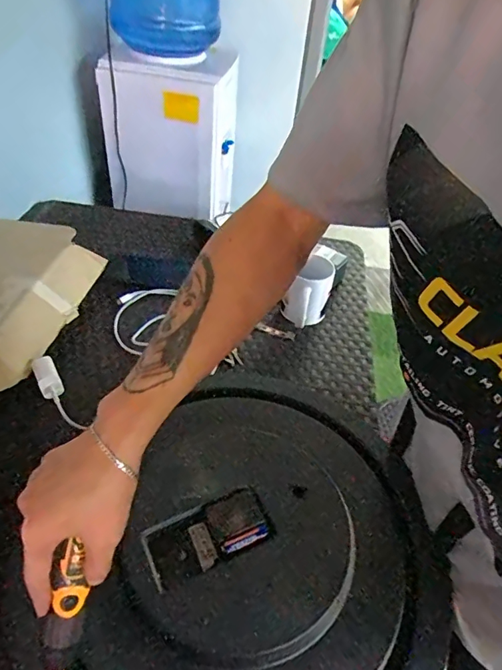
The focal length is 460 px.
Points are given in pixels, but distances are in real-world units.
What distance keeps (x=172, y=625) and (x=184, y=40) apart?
1155 mm

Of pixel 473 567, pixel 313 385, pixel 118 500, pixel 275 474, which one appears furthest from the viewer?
pixel 313 385

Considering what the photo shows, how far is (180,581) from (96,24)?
4.735 ft

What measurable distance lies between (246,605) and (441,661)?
18.7cm

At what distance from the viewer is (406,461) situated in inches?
21.86

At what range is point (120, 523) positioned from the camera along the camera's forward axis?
1.107 ft

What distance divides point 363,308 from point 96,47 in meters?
1.109

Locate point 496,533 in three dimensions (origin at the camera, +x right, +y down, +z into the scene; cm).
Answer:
(16.2, 13.1, 30.0)

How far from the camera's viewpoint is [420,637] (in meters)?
0.438

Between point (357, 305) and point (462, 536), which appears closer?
point (462, 536)

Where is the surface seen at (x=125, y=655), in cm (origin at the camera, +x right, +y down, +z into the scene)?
(-11.3, 28.7, 40.9)

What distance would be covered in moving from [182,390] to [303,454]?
264 millimetres

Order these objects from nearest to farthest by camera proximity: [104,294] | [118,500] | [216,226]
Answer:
[118,500] < [104,294] < [216,226]

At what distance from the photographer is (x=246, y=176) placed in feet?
4.914

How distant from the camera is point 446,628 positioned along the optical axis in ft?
1.450

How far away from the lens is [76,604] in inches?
14.08

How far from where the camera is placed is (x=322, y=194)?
34.6 cm

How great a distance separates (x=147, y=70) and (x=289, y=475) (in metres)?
0.956

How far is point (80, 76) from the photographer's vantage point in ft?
3.978

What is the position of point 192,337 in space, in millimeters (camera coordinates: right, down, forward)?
(-45, 2, 352)

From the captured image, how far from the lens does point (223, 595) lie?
451mm

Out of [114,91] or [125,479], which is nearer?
[125,479]

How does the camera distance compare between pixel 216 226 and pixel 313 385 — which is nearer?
pixel 313 385
